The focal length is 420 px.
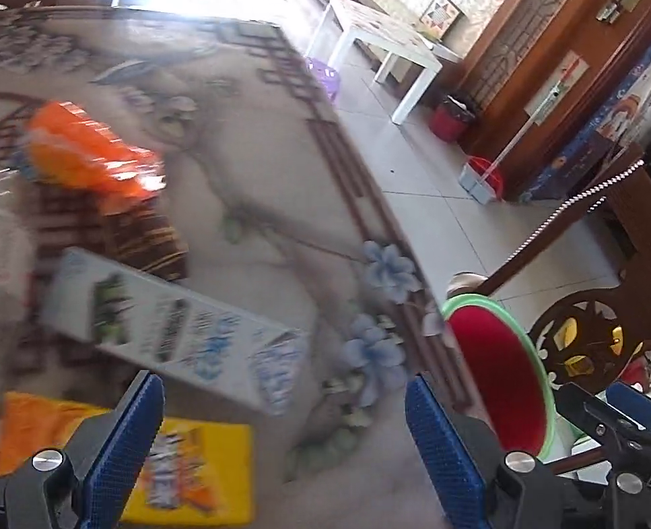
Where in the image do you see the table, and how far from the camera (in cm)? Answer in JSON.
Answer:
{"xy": [216, 142], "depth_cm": 38.0}

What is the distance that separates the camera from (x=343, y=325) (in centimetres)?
32.1

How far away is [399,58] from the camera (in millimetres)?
2400

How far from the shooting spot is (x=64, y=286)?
19.6 cm

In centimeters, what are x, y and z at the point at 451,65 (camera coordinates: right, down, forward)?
(83.5, -127.7, 237.0)

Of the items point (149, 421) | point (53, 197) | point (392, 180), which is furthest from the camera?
point (392, 180)

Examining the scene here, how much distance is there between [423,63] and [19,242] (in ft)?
7.030

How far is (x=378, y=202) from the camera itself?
1.413ft

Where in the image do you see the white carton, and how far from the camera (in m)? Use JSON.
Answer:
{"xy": [178, 320], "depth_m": 0.216}

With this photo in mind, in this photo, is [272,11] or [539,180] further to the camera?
[272,11]

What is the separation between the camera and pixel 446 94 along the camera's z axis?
8.090ft

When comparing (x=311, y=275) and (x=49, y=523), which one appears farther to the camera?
(x=311, y=275)

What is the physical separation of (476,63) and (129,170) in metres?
2.606

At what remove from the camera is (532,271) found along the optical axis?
201.2 centimetres

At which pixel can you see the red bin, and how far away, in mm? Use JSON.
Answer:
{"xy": [507, 364], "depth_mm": 574}

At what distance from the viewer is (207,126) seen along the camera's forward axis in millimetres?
390

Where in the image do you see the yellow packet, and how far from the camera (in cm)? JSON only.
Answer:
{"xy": [191, 465], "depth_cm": 18.1}

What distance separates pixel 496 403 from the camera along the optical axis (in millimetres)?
588

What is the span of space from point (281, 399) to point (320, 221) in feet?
0.626

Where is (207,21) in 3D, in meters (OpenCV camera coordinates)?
(-0.171, -0.373, 0.537)

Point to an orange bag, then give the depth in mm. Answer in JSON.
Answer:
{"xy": [89, 149], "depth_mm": 235}

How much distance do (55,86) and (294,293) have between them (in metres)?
0.330
